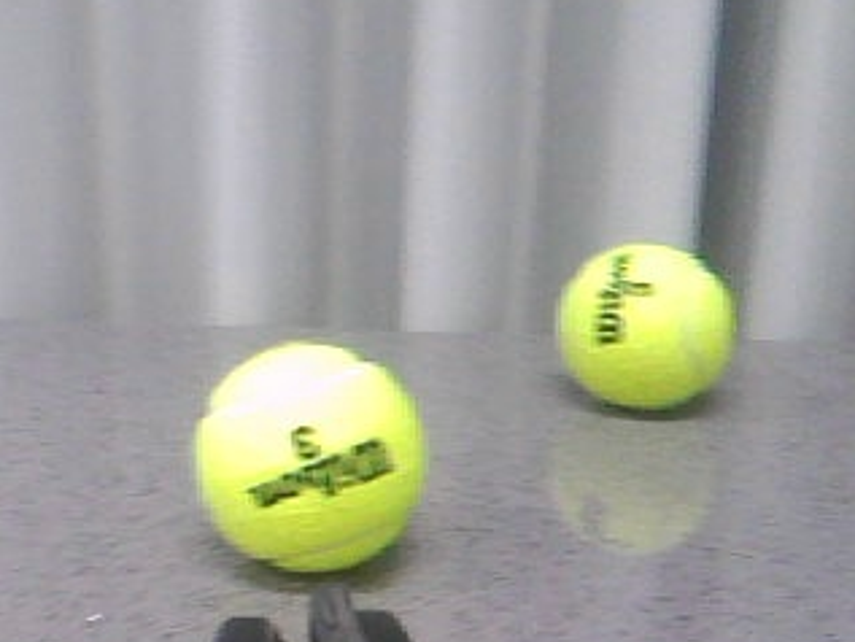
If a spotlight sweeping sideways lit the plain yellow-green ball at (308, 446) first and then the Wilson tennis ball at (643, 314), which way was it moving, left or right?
right
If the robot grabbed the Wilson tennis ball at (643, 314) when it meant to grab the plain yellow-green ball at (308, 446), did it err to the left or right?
right
